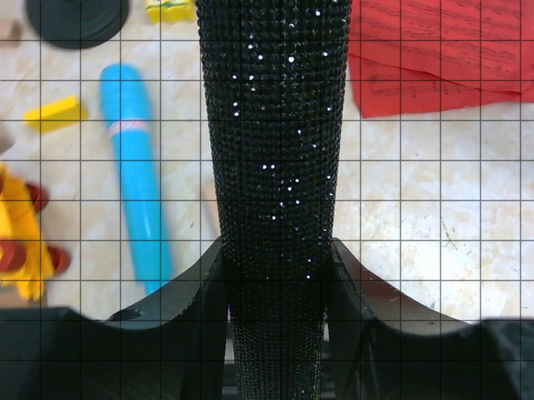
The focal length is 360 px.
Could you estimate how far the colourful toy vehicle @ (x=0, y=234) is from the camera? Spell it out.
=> twenty-eight centimetres
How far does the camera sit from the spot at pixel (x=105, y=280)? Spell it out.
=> thirty-two centimetres
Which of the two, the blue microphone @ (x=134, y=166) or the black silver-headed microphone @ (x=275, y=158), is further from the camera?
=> the blue microphone
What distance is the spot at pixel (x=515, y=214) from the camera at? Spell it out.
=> thirty-two centimetres
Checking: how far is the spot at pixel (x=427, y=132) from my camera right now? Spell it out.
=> thirty-five centimetres
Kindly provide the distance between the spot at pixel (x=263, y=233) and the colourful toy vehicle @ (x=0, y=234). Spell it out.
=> twenty-seven centimetres
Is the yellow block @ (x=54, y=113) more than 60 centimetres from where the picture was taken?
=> no
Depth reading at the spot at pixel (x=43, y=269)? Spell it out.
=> twenty-nine centimetres
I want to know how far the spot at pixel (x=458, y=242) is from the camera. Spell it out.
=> thirty-two centimetres
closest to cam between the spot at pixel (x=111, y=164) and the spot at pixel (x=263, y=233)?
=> the spot at pixel (x=263, y=233)
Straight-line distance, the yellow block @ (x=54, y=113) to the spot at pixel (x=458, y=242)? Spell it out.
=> thirty-nine centimetres
